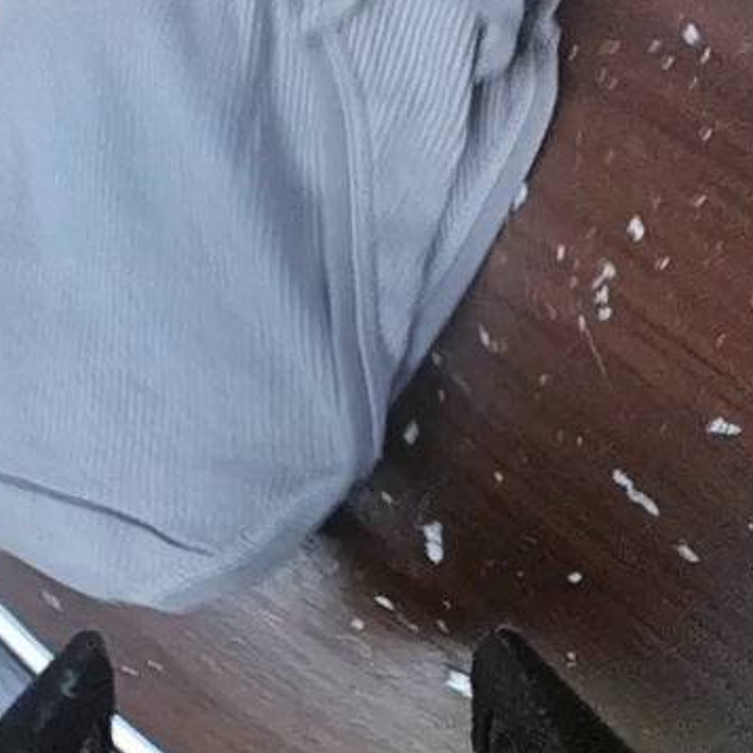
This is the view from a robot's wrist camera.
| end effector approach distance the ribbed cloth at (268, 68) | 3.1 in |
